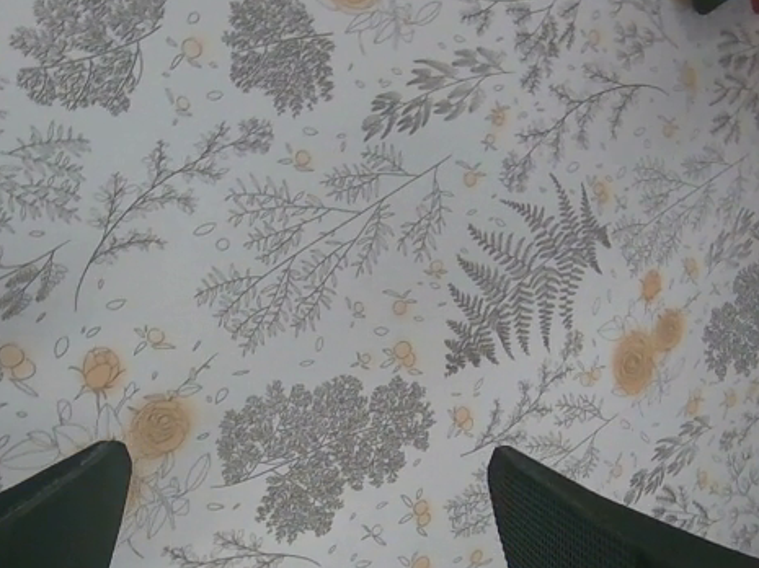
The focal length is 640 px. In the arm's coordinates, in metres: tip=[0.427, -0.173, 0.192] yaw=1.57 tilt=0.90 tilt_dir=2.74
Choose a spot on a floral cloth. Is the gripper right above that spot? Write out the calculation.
Floral cloth: pixel (324, 242)
Where the gripper would land: (143, 392)
Error right in the picture ≈ 0.093 m
Error up in the picture ≈ 0.076 m
Picture right, in the arm's axes = (cos(yaw), sin(yaw)) = (cos(1.57), sin(1.57)) = (0.001, 1.000)
Picture up, in the arm's axes = (-sin(yaw), cos(yaw)) = (-1.000, 0.001)
Move = error right * picture right + error up * picture up = 0.093 * (0.001, 1.000) + 0.076 * (-1.000, 0.001) = (-0.076, 0.093) m
New position = tip + move = (0.427, -0.173) + (-0.076, 0.093) = (0.351, -0.080) m
Length of the move = sqrt((-0.076)^2 + 0.093^2) = 0.120 m
Lined up (within 0.02 m)? 0.120 >= 0.02, so no
